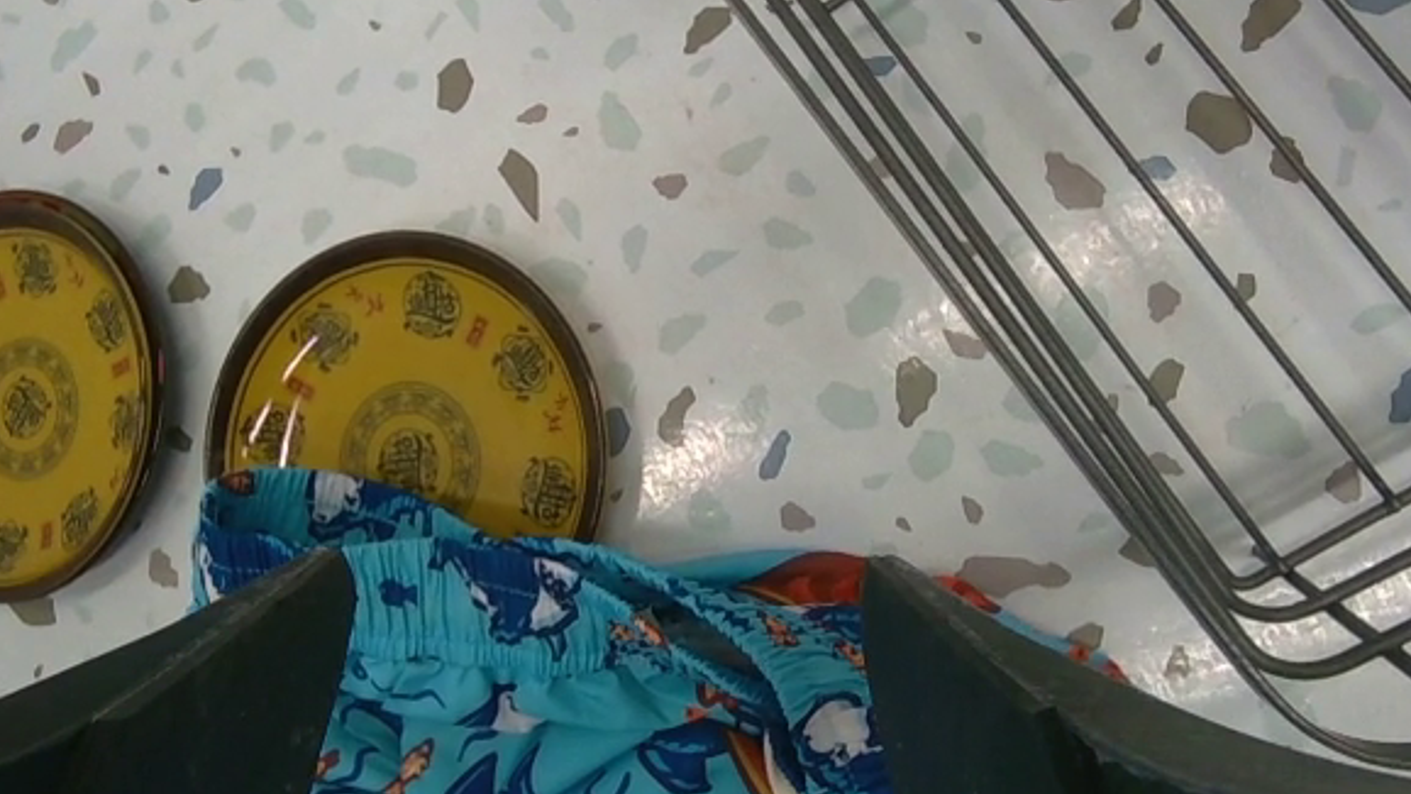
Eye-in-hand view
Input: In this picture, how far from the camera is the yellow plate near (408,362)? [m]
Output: Around 0.330 m.
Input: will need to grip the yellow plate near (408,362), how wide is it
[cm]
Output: I'd put it at 8.6 cm.
